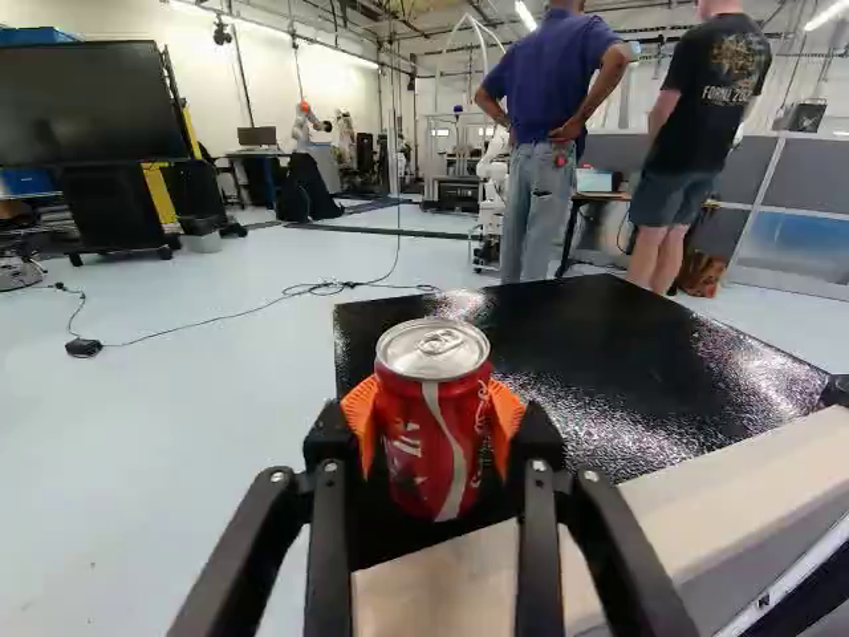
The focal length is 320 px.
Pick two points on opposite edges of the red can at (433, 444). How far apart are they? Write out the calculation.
True size ≈ 11.5 cm
Edge pixels: (433, 319), (433, 519)
Size in the image = 519 − 319 = 200 px
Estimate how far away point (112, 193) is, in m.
2.94
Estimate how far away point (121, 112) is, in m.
2.49
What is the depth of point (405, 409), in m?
0.16
